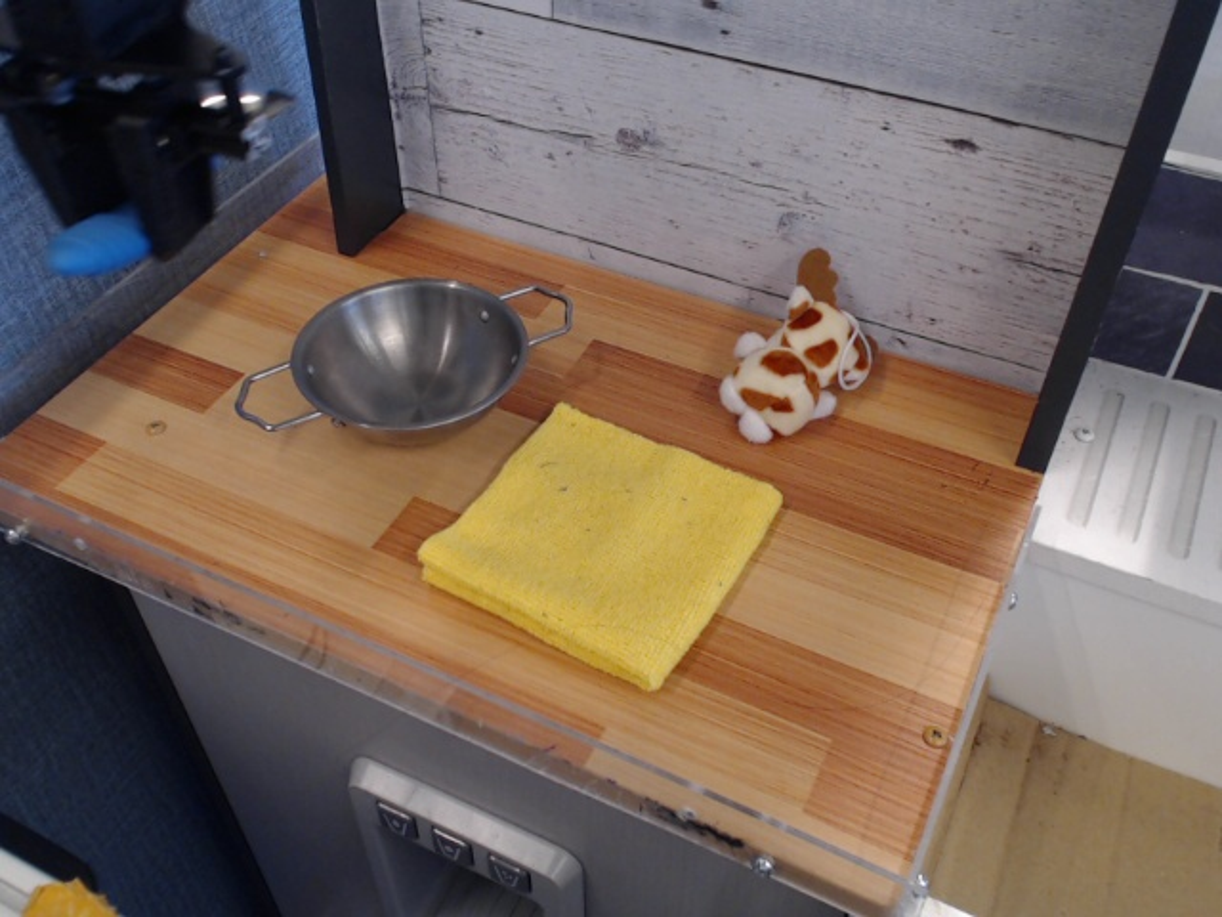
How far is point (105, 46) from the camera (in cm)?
31.9
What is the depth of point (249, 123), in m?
0.33
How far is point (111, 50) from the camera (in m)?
0.32
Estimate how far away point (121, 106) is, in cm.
33.8
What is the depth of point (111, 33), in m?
0.32
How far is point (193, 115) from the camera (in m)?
0.34
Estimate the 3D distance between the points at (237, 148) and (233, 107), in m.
0.01
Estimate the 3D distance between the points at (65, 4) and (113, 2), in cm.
1.3
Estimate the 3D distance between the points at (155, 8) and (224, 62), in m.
0.04
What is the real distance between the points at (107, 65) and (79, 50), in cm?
0.8
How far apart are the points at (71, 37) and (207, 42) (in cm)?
3.5
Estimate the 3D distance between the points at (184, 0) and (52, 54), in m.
0.04
